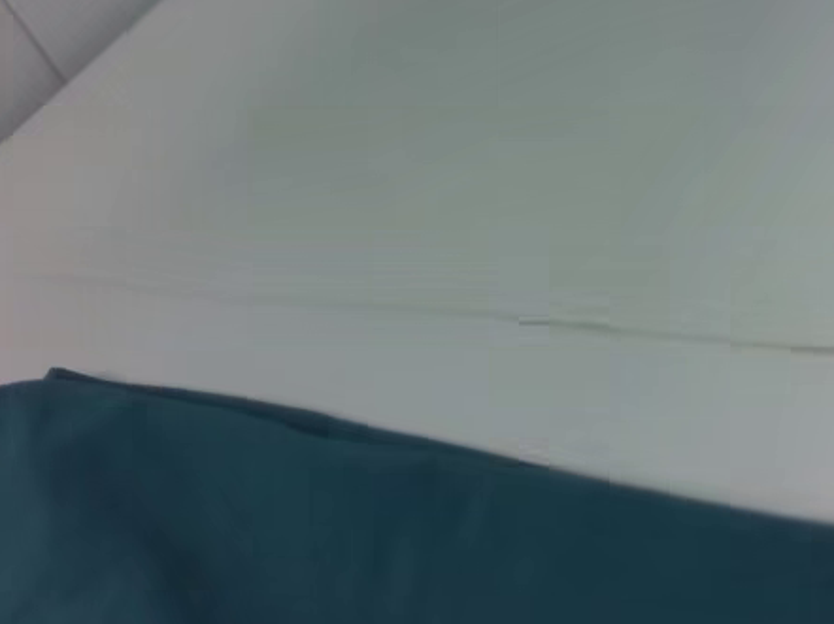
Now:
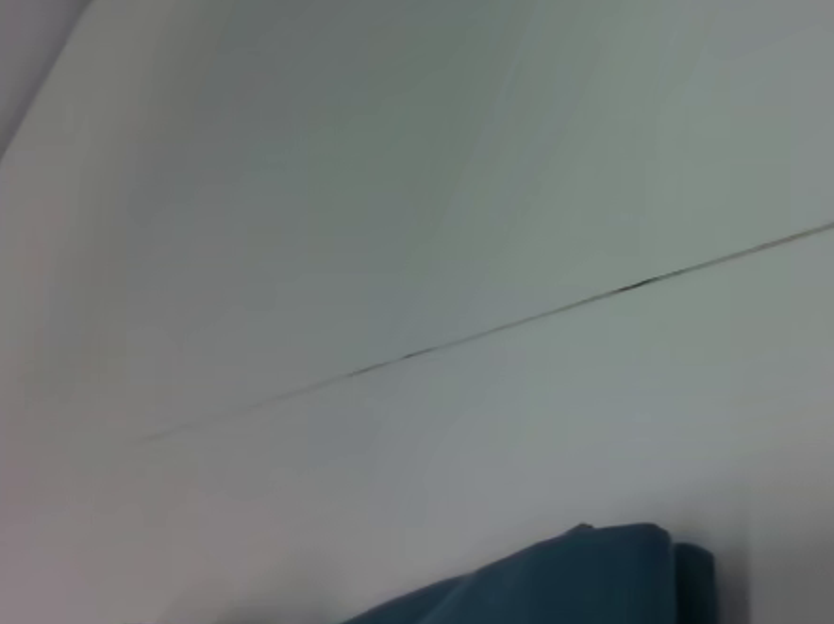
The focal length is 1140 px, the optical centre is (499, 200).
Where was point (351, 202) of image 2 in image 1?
[567, 149]
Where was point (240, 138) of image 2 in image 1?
[455, 43]
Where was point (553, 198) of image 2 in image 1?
[806, 229]
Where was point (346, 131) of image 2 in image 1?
[577, 76]
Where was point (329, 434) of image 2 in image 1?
[487, 371]
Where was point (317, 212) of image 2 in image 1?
[525, 145]
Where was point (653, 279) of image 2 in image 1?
out of view
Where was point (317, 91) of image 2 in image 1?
[553, 26]
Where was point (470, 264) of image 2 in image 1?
[691, 261]
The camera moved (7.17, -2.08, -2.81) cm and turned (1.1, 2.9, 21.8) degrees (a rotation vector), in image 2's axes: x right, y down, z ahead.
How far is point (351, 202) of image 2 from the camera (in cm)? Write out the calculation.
In image 1: (567, 149)
Lens distortion: small
With the camera's turn undone = (567, 149) rotated by (-1.1, -2.9, -21.8) degrees = (491, 160)
Shift in x = 491 - 351 = 140 px
Pixels from centre = 491 - 499 = -8 px
Depth = (focal length × move right - pixels from centre × move ahead) / shift = (1140 × 7.17 - (-8) × (-2.81)) / 140 = (8173.8 - 22.48) / 140 = 8151.32 / 140 = 58.2 cm
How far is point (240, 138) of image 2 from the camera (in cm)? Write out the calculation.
In image 1: (455, 43)
Lens distortion: small
With the camera's turn undone = (455, 43) rotated by (-1.1, -2.9, -21.8) degrees = (347, 103)
Shift in x = 347 - 240 = 107 px
Pixels from centre = 347 - 499 = -152 px
Depth = (focal length × move right - pixels from centre × move ahead) / shift = (1140 × 7.17 - (-152) × (-2.81)) / 107 = (8173.8 - 427.12) / 107 = 7746.68 / 107 = 72.4 cm
